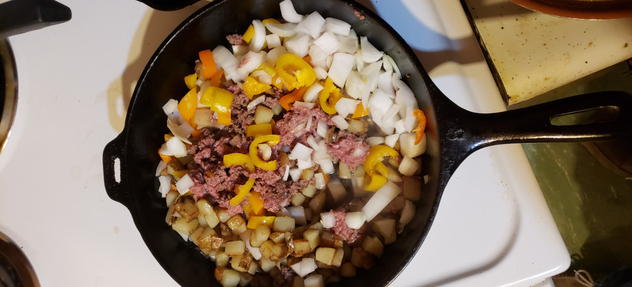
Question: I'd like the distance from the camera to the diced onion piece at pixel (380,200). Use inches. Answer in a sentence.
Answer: In this image, the depth of the diced onion piece at pixel (380,200) is roughly 18.0 inches.

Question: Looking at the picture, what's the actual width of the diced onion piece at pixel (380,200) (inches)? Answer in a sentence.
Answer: The span of the diced onion piece at pixel (380,200) from edge to edge is 0.6 inches.

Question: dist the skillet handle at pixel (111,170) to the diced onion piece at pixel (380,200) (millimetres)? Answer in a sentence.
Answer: The skillet handle at pixel (111,170) and the diced onion piece at pixel (380,200) are 260 millimetres apart.

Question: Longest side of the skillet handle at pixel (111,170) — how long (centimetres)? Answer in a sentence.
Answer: Lengthwise, the skillet handle at pixel (111,170) comes in at around 5.9 centimetres.

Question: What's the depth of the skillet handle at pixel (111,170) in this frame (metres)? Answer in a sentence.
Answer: The estimated depth of the skillet handle at pixel (111,170) from the camera is 0.443 metres.

